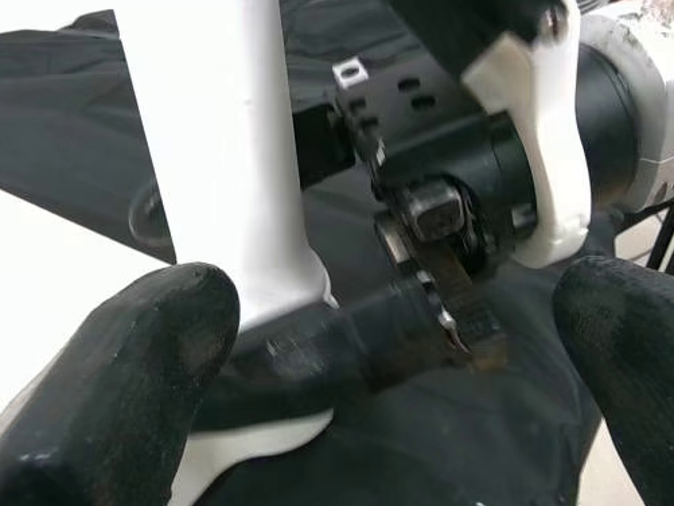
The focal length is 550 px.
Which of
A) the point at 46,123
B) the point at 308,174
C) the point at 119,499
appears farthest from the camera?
the point at 46,123

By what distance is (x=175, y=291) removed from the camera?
0.082 m

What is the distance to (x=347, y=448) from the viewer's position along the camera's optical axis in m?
0.203

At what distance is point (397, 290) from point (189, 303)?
5.3 cm

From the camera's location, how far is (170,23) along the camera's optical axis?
4.94 inches

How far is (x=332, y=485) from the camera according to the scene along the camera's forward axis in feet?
0.629

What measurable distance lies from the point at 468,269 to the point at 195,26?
8.6cm

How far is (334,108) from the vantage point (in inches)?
6.21

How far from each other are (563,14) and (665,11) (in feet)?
0.189

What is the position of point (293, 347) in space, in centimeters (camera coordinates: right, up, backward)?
(-0.9, -2.0, -12.0)

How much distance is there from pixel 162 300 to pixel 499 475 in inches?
6.19

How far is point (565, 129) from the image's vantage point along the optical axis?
118 millimetres

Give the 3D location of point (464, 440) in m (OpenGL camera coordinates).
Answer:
(0.047, -0.069, -0.203)

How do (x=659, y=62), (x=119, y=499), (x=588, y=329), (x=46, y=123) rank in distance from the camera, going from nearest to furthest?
(x=119, y=499)
(x=588, y=329)
(x=659, y=62)
(x=46, y=123)

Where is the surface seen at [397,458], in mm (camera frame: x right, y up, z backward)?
(22, -74, -198)

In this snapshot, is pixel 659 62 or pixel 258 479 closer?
pixel 659 62

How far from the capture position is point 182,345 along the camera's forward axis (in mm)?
79

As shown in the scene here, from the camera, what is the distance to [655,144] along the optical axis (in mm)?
136

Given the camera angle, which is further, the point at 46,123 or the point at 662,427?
the point at 46,123

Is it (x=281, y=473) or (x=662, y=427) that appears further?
(x=281, y=473)

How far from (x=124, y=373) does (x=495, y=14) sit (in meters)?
0.081

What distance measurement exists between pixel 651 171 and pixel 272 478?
0.155 metres

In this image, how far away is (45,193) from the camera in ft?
1.121
